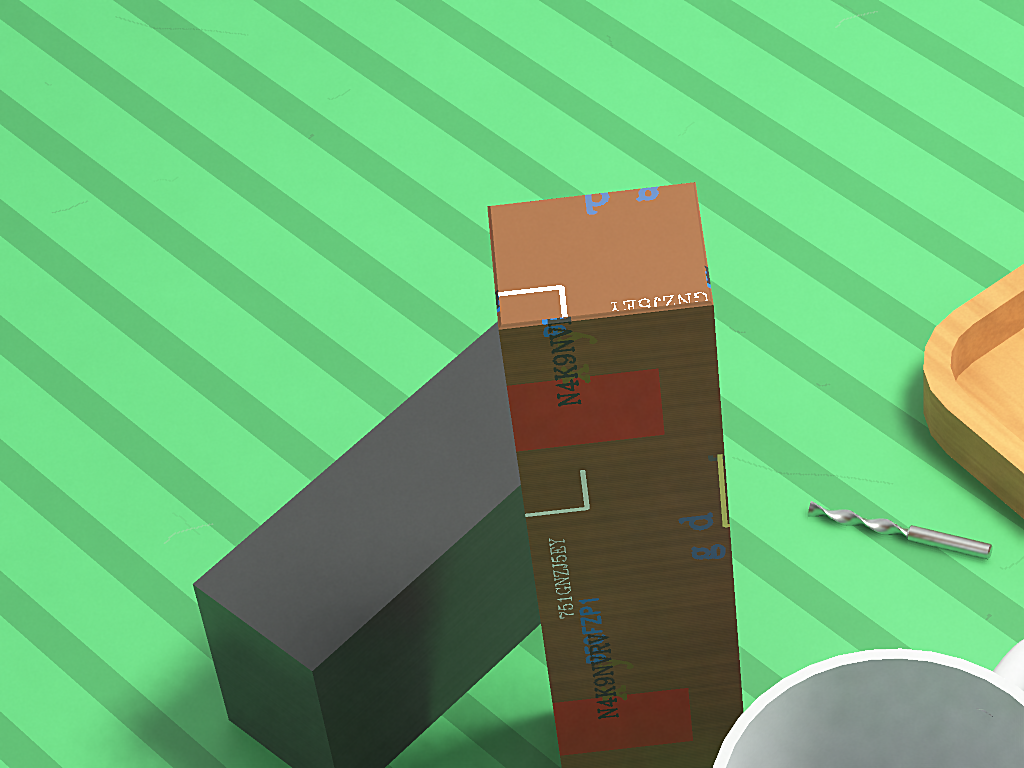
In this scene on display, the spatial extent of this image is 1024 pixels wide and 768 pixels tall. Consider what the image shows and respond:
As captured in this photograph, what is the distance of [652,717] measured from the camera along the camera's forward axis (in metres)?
0.90

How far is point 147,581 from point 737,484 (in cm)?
17.3

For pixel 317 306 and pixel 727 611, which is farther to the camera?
pixel 317 306

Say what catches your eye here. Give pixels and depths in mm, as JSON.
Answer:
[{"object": "box", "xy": [622, 470], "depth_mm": 822}]

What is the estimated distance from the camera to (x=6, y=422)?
1.05m

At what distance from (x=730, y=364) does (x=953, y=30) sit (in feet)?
0.52

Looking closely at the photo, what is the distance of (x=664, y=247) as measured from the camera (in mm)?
792

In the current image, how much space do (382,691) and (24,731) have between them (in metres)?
0.11

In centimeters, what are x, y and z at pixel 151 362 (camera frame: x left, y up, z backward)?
(11.0, 0.7, -105.8)

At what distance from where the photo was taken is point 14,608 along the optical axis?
1.00 metres

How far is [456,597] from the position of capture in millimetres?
935

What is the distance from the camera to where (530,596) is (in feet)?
3.17

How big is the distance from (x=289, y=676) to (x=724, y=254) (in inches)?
9.03

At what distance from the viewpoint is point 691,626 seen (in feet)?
2.85

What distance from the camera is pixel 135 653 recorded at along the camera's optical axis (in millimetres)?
985

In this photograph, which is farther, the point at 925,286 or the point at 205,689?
the point at 925,286

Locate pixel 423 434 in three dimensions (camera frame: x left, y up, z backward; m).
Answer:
(0.024, -0.014, -0.946)

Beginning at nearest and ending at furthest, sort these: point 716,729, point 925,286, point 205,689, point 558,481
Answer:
point 558,481 < point 716,729 < point 205,689 < point 925,286
